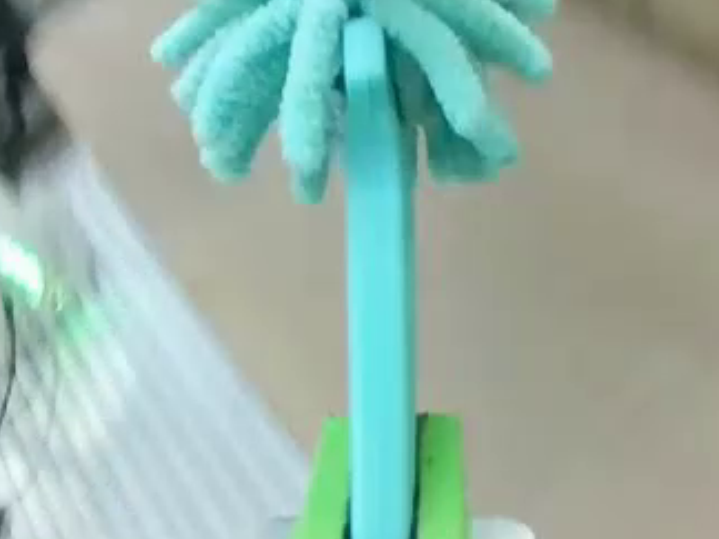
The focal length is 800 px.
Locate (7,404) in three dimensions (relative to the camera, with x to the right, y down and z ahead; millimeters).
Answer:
(-437, 169, 923)

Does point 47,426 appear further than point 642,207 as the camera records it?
Yes

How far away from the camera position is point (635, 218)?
1.931 feet

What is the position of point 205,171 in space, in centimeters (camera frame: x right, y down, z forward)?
(-15.4, -9.7, 78.6)

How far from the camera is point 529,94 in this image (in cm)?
68.8

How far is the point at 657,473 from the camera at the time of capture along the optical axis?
48.8cm

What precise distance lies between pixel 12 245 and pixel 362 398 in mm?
941

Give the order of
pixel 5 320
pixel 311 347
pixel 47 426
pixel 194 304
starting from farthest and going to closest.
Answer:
pixel 5 320
pixel 47 426
pixel 194 304
pixel 311 347

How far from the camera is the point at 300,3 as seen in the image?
11.8cm

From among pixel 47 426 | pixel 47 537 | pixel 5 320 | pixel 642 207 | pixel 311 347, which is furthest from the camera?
pixel 5 320

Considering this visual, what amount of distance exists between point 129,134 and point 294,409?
418 mm

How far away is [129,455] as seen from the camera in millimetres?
822

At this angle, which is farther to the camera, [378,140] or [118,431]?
[118,431]

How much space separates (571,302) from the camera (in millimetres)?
574

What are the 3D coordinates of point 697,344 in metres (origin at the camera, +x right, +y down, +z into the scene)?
(0.234, 0.053, 0.521)

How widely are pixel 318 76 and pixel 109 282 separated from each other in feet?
2.972

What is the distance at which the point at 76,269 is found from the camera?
99.6 cm

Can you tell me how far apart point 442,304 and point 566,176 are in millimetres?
147

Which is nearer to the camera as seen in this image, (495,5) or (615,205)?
(495,5)

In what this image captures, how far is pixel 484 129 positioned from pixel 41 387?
2.991ft

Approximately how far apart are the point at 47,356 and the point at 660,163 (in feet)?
2.410

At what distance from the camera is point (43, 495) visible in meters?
0.832

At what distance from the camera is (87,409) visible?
2.871 feet
